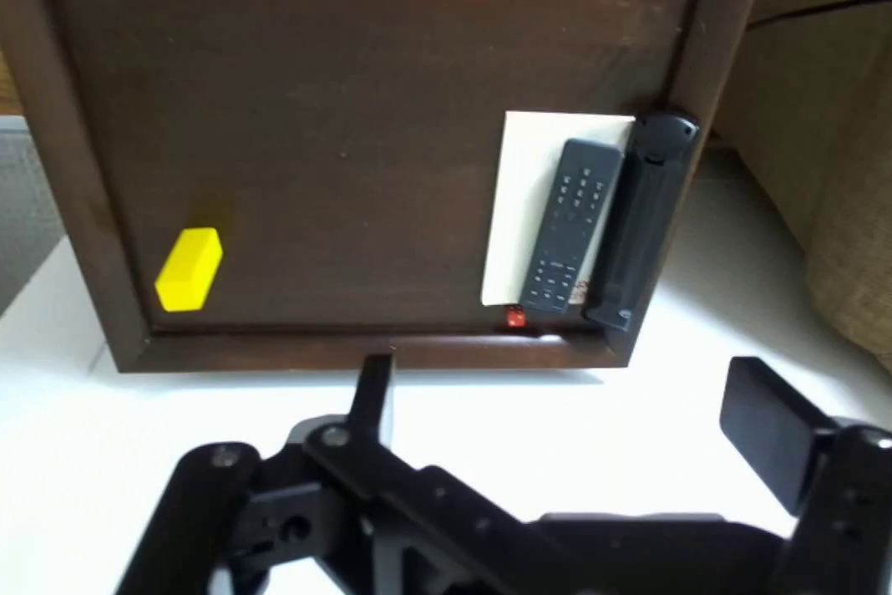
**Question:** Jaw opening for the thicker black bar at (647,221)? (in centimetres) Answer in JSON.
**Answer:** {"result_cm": 5.2}

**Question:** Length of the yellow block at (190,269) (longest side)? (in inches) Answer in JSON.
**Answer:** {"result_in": 3.0}

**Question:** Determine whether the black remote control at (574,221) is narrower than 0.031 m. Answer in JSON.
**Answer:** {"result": false}

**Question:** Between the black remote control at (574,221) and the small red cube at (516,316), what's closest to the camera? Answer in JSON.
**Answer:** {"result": "black remote control"}

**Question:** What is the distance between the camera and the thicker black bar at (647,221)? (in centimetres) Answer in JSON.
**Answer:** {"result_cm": 50.7}

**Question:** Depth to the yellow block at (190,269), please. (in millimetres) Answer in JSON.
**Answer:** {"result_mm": 499}

